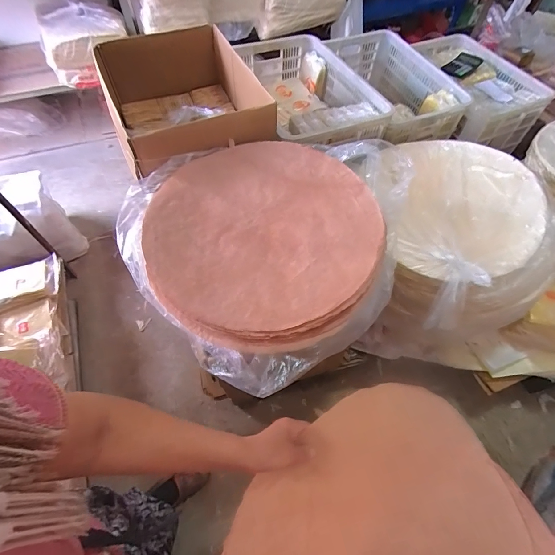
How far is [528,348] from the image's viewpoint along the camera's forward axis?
1.16m

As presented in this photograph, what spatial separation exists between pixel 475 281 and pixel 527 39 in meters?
1.86

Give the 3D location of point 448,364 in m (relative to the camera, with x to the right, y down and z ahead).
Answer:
(0.614, 0.311, 1.167)

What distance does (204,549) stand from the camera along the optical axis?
3.435 ft

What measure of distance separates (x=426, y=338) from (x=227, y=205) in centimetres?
88.1

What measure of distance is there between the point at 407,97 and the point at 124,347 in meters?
1.71

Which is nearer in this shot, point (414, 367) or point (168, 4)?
point (414, 367)

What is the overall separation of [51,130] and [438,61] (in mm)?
2288

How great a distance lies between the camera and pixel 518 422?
1.30 metres

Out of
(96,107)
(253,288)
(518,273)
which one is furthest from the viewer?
(96,107)

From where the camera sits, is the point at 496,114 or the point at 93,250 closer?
the point at 496,114

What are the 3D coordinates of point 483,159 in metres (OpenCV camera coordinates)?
(0.649, -0.371, 1.012)

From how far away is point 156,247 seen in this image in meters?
0.69

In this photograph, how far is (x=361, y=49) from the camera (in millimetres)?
1481

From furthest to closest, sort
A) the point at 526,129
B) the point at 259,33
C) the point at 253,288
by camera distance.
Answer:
the point at 259,33, the point at 526,129, the point at 253,288

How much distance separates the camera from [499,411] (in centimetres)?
131.7

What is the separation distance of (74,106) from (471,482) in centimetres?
277.7

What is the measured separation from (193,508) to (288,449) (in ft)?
2.88

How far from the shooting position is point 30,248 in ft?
4.29

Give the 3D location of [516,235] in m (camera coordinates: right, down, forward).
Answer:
(0.643, -0.113, 0.872)

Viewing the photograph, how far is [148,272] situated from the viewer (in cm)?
68.3

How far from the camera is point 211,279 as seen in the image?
2.179 ft
